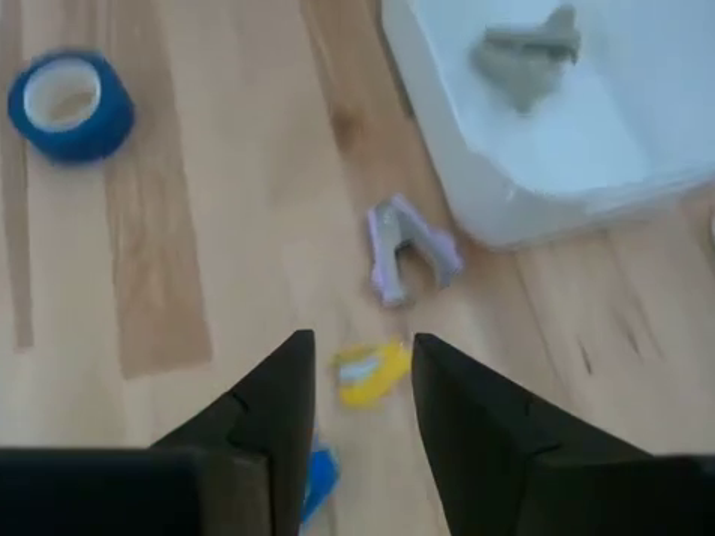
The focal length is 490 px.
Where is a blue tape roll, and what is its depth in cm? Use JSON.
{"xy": [69, 101], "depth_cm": 26.8}
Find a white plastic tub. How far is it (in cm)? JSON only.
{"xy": [673, 105], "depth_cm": 25.8}
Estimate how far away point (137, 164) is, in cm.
28.0
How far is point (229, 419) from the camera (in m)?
0.067
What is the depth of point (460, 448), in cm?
7.8
